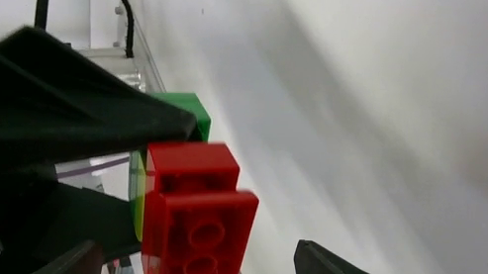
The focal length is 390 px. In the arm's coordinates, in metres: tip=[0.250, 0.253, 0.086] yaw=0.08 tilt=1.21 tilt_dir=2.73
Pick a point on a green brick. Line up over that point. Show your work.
Green brick: pixel (188, 101)
Where the gripper would land: (197, 249)
Error right in the picture ≈ -0.047 m
Error up in the picture ≈ 0.048 m
Picture right, in the arm's axes = (cos(yaw), sin(yaw)) = (cos(0.08), sin(0.08)) = (0.997, 0.080)
Picture up, in the arm's axes = (-sin(yaw), cos(yaw)) = (-0.080, 0.997)
Move = error right · picture right + error up · picture up = -0.047 · (0.997, 0.080) + 0.048 · (-0.080, 0.997) = (-0.051, 0.044) m
Goal = tip + move = (0.250, 0.253) + (-0.051, 0.044) = (0.199, 0.297) m
Length of the move = √((-0.051)² + 0.044²) = 0.067 m
Lined up before moving (within 0.02 m)? 0.067 ≥ 0.02, so no
